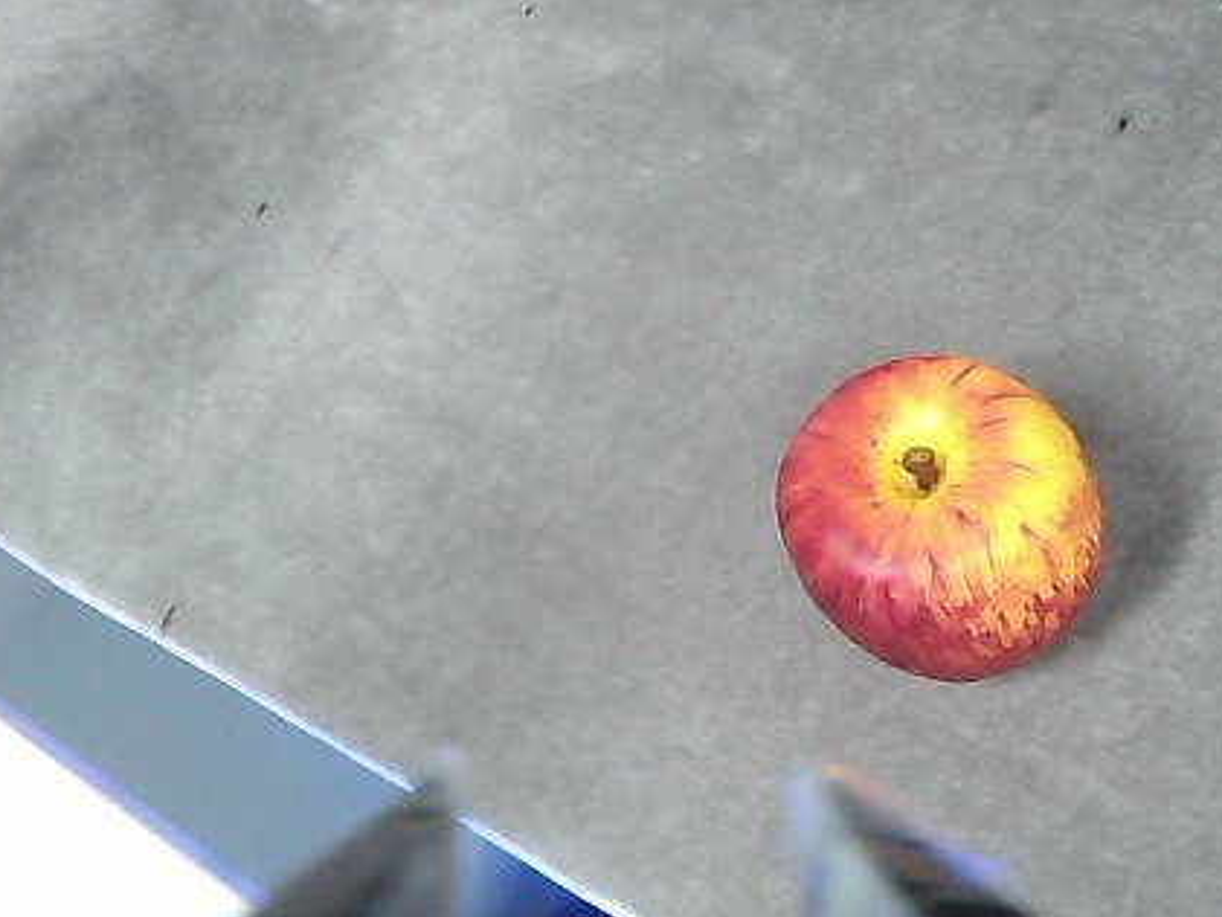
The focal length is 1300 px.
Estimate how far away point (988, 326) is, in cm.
36.0
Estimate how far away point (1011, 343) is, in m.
0.36
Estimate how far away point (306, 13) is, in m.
0.52
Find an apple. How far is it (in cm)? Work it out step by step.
Position in the image: (938, 506)
Edge pixels: (827, 397), (1061, 631)
Apparent size = √((1061 - 827)² + (631 - 397)²) = 331 px
Physical size ≈ 7.4 cm
Distance from the camera = focal length × physical size / apparent size = 1300 × 7.4 / 331 = 29.1 cm
